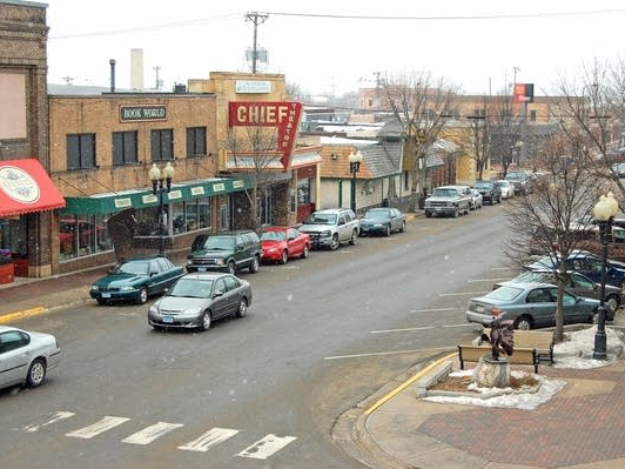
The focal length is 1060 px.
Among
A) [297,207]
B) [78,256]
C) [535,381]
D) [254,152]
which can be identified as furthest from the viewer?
[297,207]

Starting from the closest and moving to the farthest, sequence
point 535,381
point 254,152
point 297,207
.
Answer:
point 535,381 → point 254,152 → point 297,207

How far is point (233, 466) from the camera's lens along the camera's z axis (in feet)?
54.6

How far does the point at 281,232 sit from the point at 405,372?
68.0 feet

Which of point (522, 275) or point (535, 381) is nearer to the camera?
point (535, 381)

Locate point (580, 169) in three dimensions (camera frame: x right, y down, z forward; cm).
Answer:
(759, -183, 3001)

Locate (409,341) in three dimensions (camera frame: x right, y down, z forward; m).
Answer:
(2.54, 2.80, 27.79)

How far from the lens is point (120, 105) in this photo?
139 feet

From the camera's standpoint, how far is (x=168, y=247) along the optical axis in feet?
151

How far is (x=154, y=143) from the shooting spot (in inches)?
1780

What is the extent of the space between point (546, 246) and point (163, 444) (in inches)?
531

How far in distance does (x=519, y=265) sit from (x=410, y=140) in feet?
132

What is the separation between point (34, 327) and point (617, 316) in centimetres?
1695

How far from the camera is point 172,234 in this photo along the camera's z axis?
1821 inches

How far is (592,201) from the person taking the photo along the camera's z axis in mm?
31651

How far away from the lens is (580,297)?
30.0m

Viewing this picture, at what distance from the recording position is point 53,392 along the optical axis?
21727mm

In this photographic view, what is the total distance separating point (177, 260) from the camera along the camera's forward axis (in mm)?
43494

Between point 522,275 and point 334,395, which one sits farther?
point 522,275

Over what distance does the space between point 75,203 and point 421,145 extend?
114 feet

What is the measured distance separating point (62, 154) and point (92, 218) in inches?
121

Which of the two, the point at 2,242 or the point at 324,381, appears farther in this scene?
the point at 2,242

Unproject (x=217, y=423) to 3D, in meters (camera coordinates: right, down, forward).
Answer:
(-1.72, 3.43, 19.29)
